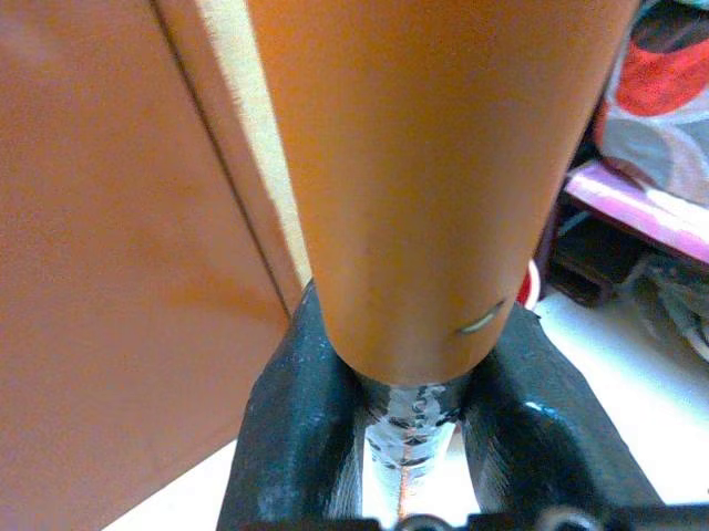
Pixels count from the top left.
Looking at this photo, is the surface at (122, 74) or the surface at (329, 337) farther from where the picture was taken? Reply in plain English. In this photo, of the surface at (122, 74) and the surface at (329, 337), the more distant one is the surface at (122, 74).
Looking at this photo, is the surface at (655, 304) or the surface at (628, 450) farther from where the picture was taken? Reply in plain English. In this photo, of the surface at (655, 304) and the surface at (628, 450), the more distant one is the surface at (655, 304).
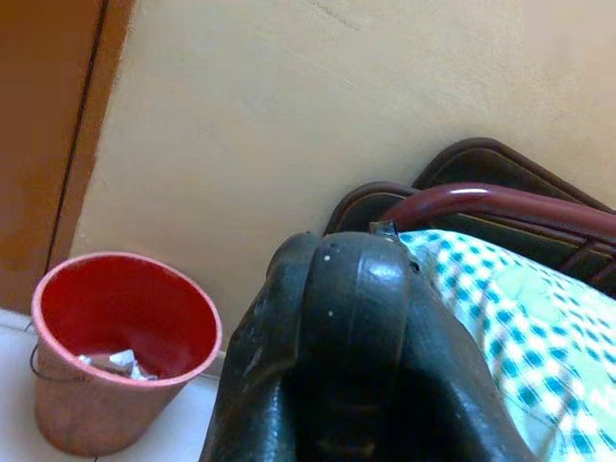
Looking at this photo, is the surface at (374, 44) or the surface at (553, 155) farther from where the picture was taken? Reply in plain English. In this photo, of the surface at (374, 44) and the surface at (553, 155), the more distant one is the surface at (553, 155).
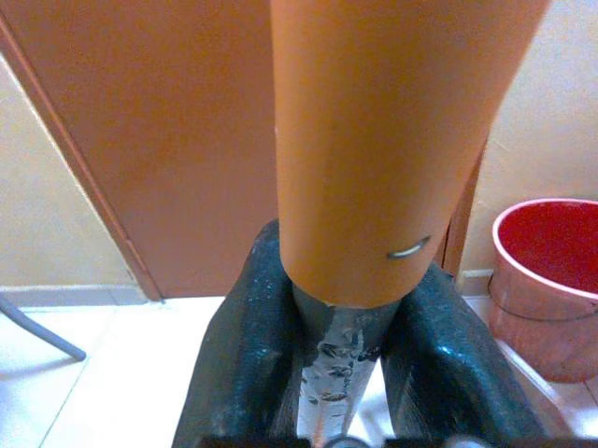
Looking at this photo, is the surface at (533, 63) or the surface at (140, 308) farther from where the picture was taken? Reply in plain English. In this photo, of the surface at (533, 63) and the surface at (140, 308), the more distant one is the surface at (140, 308).
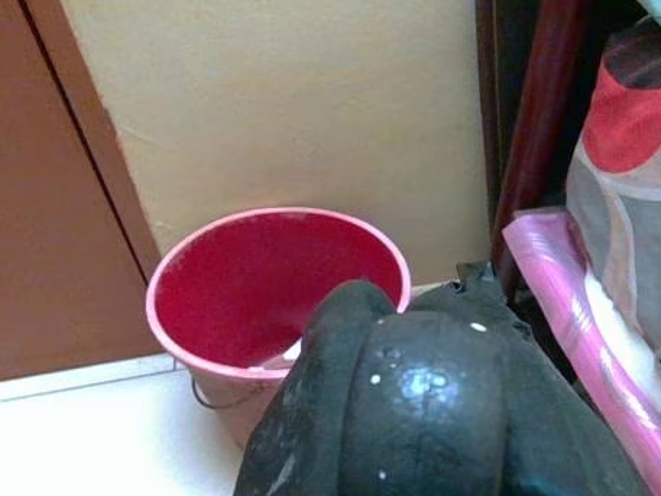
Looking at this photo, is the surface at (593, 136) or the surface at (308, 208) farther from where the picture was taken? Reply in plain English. In this photo, of the surface at (593, 136) and the surface at (308, 208), the more distant one is the surface at (308, 208).
